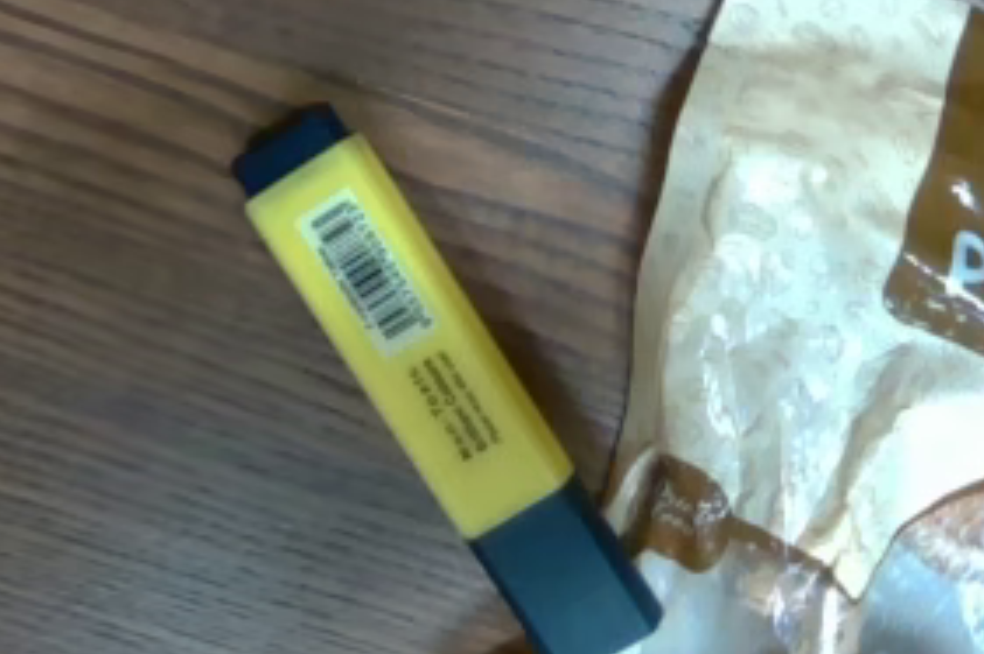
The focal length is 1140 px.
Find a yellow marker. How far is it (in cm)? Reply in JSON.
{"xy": [327, 204], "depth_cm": 20.3}
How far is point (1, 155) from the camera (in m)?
0.22
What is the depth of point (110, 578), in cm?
23.3
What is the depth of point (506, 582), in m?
0.21
